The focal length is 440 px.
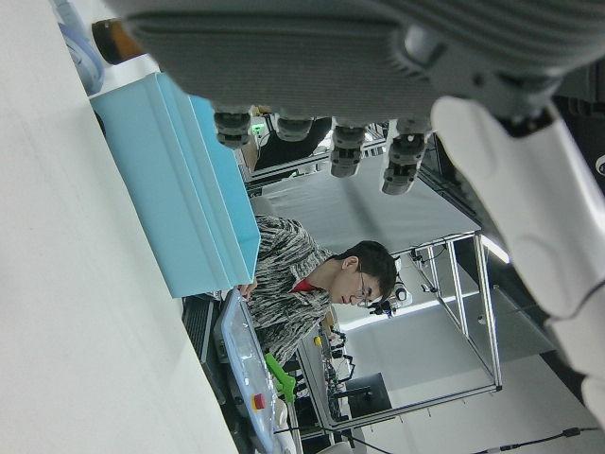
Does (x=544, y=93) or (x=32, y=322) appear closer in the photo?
(x=544, y=93)

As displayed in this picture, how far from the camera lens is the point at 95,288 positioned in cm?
45.4

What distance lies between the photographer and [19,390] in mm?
320

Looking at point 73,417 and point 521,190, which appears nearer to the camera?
point 521,190

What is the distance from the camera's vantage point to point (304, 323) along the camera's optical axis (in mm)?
1651

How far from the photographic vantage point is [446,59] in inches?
2.98

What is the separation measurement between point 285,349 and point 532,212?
63.13 inches

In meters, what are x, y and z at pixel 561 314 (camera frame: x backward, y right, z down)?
(-0.087, 0.051, 0.018)

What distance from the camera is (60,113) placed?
0.480m

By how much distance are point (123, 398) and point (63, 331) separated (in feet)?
0.360

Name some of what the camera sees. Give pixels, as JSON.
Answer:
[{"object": "seated person", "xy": [313, 273]}]

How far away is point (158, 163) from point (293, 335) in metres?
1.160

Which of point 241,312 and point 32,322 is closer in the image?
point 32,322

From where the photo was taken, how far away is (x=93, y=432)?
0.389 m

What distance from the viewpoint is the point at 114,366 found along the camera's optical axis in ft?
1.477

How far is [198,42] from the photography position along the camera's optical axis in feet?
0.279

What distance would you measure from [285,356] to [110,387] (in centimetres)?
123.6

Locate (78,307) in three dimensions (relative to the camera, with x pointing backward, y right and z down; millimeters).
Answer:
(-417, -215, 79)
